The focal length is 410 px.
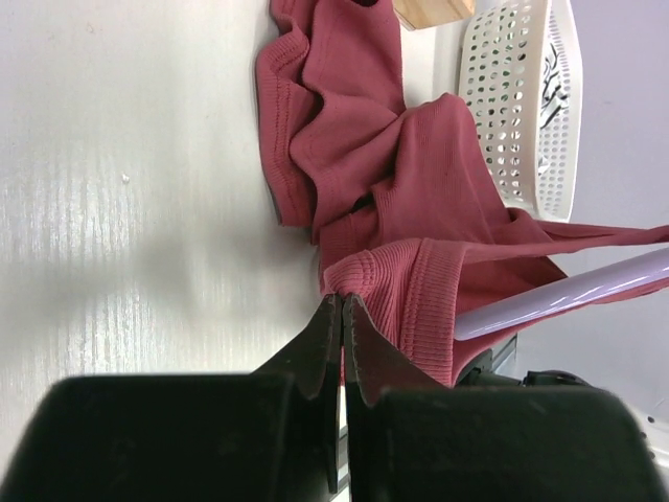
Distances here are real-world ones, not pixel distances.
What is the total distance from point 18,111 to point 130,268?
0.062 metres

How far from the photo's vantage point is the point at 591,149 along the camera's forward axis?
2.281 ft

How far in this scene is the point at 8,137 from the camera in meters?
0.122

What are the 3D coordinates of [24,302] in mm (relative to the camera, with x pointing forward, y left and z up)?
(129, 100, -16)

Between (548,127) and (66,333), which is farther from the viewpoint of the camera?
(548,127)

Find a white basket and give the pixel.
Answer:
[517,116]

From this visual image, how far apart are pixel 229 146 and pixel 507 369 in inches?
27.80

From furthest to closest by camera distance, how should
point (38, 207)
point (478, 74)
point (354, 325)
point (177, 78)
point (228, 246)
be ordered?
1. point (478, 74)
2. point (228, 246)
3. point (177, 78)
4. point (38, 207)
5. point (354, 325)

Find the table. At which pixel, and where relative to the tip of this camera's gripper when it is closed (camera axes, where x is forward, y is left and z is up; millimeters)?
[137,188], offset (6, 79, 43)

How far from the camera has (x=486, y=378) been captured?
1.714 ft

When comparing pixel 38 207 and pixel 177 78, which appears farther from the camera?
pixel 177 78

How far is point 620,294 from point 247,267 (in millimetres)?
168

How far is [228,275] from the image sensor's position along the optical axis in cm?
19.6

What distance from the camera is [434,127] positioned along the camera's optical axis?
0.283 m

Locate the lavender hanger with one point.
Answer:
[564,298]

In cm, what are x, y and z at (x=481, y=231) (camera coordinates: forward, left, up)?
(27.1, -9.4, 1.3)

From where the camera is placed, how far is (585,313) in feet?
2.357

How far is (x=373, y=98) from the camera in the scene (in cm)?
26.2

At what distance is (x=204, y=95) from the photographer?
0.176 m

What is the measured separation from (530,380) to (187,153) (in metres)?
0.463
